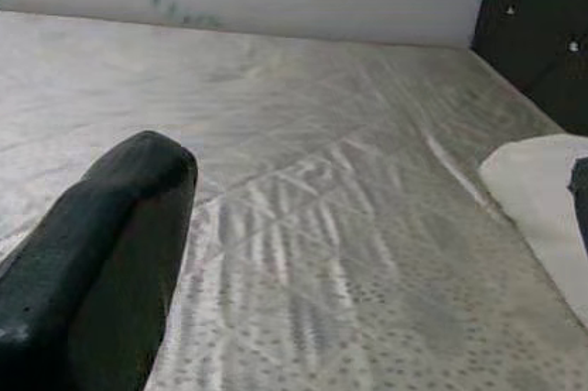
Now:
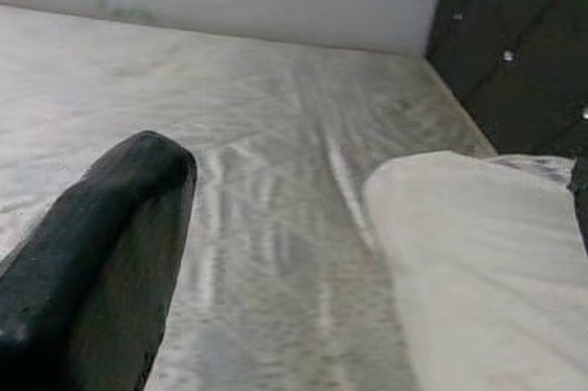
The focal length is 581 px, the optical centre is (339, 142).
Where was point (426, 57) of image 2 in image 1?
[473, 49]
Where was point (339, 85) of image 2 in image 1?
[410, 80]
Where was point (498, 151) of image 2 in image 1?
[569, 133]
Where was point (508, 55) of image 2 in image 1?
[574, 47]
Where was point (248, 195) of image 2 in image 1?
[381, 183]
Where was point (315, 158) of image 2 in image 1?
[421, 148]
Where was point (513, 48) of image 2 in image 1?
[580, 40]
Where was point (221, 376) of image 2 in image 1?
[435, 334]
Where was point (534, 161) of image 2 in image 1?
out of view
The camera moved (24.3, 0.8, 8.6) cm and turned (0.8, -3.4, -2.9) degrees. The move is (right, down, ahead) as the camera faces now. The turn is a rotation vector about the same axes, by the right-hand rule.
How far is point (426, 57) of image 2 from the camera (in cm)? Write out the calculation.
Same point in image 1: (473, 49)
Lens distortion: small
Without the rotation = (473, 49) rotated by (-0.8, 3.4, 2.9) degrees = (514, 64)
Parallax in x = 514 − 426 = 88 px
Pixels from centre = 514 − 339 = 175 px
Depth = (focal length × move right − pixels from centre × move ahead) ÷ parallax = (581 × 24.3 − 175 × 8.6) ÷ 88 = (14118.3 − 1505) ÷ 88 = 12613.3 ÷ 88 = 143.3 cm
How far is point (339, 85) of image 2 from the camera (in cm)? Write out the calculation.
Same point in image 1: (410, 80)
Lens distortion: small
Without the rotation = (410, 80) rotated by (-0.8, 3.4, 2.9) degrees = (448, 92)
Parallax in x = 448 − 339 = 109 px
Pixels from centre = 448 − 339 = 109 px
Depth = (focal length × move right − pixels from centre × move ahead) ÷ parallax = (581 × 24.3 − 109 × 8.6) ÷ 109 = (14118.3 − 937.4) ÷ 109 = 13180.9 ÷ 109 = 120.9 cm
